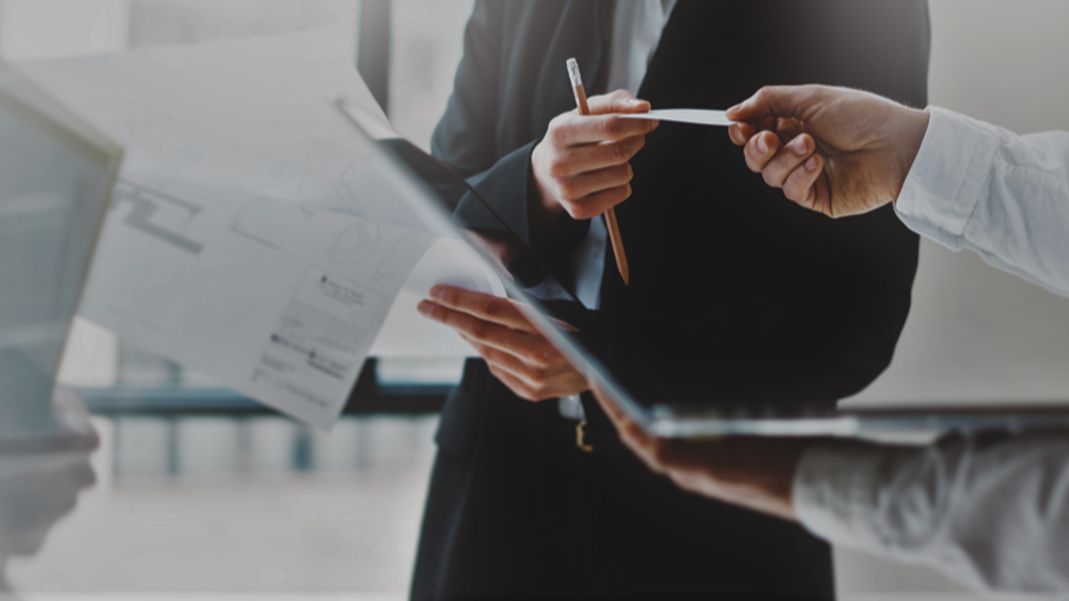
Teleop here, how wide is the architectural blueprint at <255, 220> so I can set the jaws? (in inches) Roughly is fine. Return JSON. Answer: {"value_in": 10}
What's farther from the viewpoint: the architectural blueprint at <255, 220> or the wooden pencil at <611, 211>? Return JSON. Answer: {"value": "wooden pencil"}
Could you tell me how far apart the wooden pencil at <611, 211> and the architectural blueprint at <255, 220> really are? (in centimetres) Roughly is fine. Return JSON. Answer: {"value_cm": 26}
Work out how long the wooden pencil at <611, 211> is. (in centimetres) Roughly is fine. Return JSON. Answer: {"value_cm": 17}
